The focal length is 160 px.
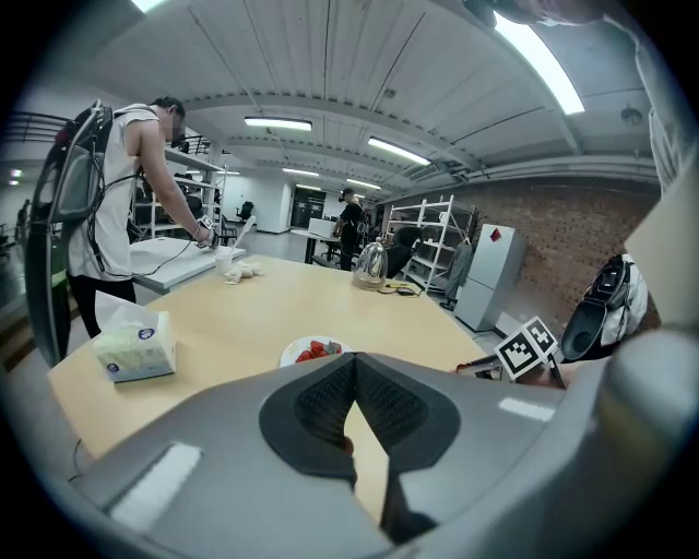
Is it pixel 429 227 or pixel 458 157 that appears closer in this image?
pixel 458 157

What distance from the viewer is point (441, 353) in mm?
388

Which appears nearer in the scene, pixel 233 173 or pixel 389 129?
pixel 389 129

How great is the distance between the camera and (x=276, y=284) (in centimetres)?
58.5

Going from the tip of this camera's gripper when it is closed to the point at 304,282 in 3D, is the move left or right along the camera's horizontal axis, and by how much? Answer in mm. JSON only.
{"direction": "left", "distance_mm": 206}

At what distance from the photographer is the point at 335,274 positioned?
2.763 ft

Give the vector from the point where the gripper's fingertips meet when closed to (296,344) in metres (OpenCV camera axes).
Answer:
(-0.123, 0.091, 0.206)

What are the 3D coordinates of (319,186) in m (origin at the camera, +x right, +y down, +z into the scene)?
(-0.981, -2.685, 4.562)

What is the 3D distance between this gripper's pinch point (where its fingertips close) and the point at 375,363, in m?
0.017

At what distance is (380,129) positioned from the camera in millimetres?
2310

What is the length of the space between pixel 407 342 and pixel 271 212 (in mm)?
5743

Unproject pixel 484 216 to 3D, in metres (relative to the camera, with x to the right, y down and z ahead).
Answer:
(2.433, -1.073, 2.452)

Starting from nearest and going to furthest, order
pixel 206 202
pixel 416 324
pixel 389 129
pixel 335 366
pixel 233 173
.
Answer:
pixel 335 366
pixel 416 324
pixel 389 129
pixel 206 202
pixel 233 173

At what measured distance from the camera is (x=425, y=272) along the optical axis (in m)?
3.891

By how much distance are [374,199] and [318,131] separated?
8.321 ft

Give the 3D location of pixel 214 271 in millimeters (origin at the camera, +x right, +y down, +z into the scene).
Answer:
(-568, -15, 565)

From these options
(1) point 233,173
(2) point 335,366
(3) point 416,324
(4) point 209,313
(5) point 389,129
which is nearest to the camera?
(2) point 335,366

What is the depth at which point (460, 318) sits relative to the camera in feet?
7.288

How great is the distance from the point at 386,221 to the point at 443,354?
4755 millimetres

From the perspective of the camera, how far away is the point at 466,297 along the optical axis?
2.163 metres

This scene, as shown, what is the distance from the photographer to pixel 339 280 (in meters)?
0.775

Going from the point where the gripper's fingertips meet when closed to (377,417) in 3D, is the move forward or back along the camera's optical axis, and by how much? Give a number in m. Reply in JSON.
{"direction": "back", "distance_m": 0.028}

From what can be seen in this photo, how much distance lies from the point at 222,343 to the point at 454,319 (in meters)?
2.791

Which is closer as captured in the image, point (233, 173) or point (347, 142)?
point (347, 142)

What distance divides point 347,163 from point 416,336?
4824 millimetres

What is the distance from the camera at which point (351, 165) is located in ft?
13.493

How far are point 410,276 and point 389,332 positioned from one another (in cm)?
357.7
